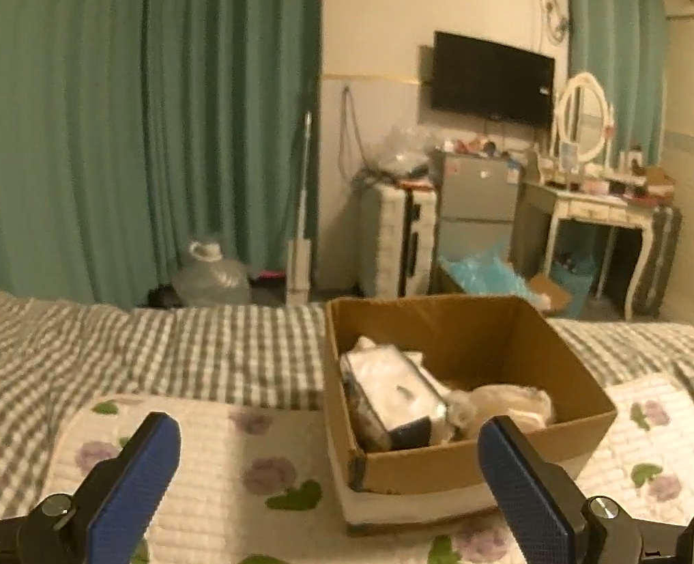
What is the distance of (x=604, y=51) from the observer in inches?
75.18

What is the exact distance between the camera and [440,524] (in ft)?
0.978

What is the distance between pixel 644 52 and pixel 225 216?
112.26 inches

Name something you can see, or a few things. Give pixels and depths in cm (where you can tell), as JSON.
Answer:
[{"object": "tissue pack", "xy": [394, 394], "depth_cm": 27.2}, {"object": "open cardboard box", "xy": [568, 435], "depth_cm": 26.7}, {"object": "water jug", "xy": [213, 278]}]

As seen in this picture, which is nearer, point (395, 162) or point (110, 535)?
point (110, 535)

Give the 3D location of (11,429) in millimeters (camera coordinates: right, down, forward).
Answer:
(-321, 137, 290)

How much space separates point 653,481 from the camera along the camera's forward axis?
1.024 feet

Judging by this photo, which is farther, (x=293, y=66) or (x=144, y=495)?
(x=293, y=66)

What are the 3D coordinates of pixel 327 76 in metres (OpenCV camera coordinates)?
(-0.090, -1.055, 1.976)

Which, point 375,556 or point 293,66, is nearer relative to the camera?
point 375,556

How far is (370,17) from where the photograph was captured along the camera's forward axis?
1.871 meters

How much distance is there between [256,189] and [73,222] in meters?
1.049

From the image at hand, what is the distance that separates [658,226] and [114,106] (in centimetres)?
289.4

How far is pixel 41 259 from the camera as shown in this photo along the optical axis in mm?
1095

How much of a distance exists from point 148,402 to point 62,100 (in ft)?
4.334

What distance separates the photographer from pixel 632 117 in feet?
6.728

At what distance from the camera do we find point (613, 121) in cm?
205.0

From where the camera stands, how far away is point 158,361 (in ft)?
1.539
